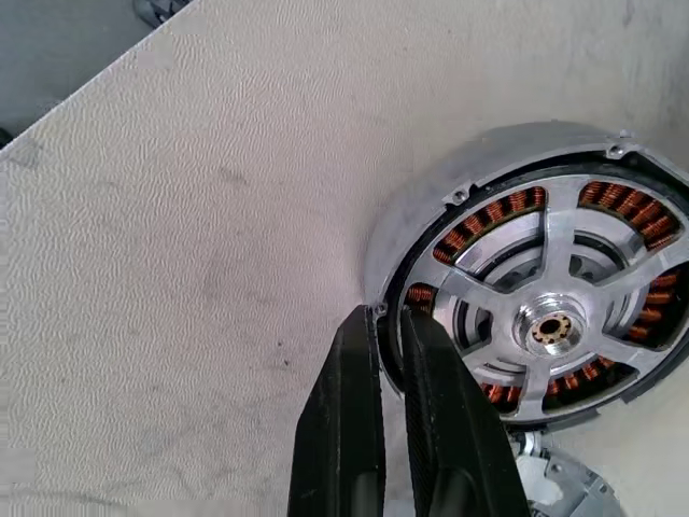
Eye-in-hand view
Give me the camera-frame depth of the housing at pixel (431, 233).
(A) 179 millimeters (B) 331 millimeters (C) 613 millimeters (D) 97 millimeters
(D) 97 millimeters
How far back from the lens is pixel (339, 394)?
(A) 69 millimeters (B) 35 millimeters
(A) 69 millimeters
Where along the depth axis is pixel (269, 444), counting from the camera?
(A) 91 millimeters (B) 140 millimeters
(B) 140 millimeters
